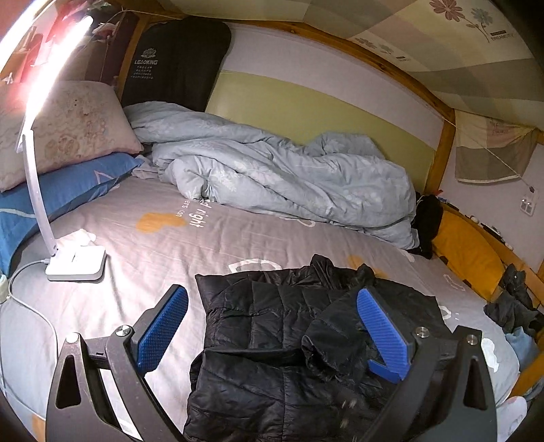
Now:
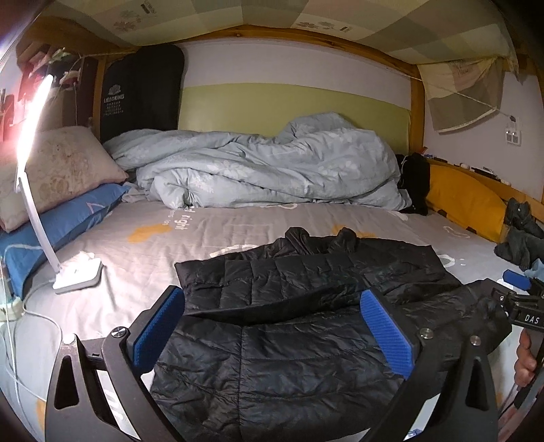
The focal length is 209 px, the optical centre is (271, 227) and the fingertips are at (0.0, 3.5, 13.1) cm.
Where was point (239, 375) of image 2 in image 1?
[283, 420]
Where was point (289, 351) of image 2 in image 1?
[324, 395]
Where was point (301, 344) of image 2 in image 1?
[335, 390]
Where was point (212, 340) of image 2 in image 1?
[257, 385]
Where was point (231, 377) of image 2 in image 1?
[275, 422]
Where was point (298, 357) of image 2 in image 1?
[332, 401]
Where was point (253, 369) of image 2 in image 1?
[296, 414]
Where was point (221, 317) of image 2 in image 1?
[260, 358]
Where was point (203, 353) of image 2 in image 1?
[249, 400]
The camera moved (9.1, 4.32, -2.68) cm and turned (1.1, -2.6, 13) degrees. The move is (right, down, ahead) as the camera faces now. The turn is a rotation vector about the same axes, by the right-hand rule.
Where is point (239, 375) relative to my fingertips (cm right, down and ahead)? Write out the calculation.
In image 1: (283, 420)
Lens distortion: too large to triangulate
Depth by eye ≈ 16.1 cm
Right of the camera ≈ -3.0 cm
Down from the camera ≈ 14.1 cm
Offset = (right, down, depth) − fingertips = (-3.0, 14.1, 16.1) − (0.0, 3.5, 13.1) = (-3.0, 10.6, 3.0) cm
Would closing now pinch that exact spot? no
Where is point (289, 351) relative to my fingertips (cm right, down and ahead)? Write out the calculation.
In image 1: (324, 395)
Lens distortion: too large to triangulate
Depth by eye ≈ 19.1 cm
Right of the camera ≈ 1.9 cm
Down from the camera ≈ 12.9 cm
Offset = (right, down, depth) − fingertips = (1.9, 12.9, 19.1) − (0.0, 3.5, 13.1) = (1.9, 9.4, 6.0) cm
Would closing now pinch that exact spot? no
